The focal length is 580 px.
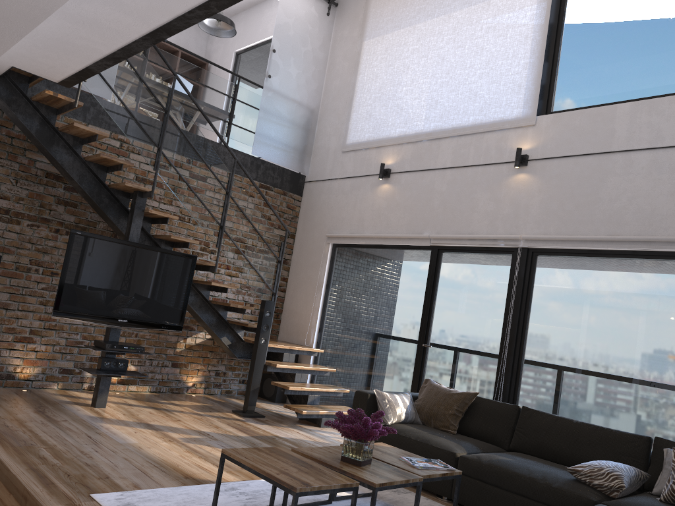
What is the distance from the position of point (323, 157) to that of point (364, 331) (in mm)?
2433

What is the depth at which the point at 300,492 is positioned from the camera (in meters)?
2.64

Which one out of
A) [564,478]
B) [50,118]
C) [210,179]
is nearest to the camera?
[564,478]

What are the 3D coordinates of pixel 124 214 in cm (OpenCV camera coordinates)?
(-208, -46, 569)

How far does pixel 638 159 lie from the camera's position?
474 centimetres

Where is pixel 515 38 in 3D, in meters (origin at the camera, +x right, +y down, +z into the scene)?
(1.77, -2.22, 5.81)

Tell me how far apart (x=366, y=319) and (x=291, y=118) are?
281 centimetres

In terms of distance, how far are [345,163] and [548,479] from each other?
465 centimetres

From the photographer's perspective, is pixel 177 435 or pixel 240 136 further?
pixel 240 136

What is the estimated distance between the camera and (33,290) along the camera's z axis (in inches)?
220

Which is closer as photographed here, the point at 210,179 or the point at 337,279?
the point at 210,179

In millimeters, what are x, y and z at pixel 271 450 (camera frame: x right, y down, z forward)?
(-364, 1046, 3244)

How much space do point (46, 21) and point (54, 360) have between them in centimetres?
338

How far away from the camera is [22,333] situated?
554cm

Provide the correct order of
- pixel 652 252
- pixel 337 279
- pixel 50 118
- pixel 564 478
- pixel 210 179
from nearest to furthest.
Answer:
pixel 564 478 → pixel 652 252 → pixel 50 118 → pixel 210 179 → pixel 337 279

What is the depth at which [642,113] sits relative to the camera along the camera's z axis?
478 cm

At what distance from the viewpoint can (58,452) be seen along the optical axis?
148 inches

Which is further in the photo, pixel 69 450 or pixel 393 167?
pixel 393 167

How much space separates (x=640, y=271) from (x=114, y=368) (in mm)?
4527

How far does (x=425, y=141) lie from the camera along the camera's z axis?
6.42 m

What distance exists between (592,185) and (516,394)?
1.93 m

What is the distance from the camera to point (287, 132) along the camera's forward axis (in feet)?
24.7

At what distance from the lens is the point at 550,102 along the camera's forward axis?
215 inches
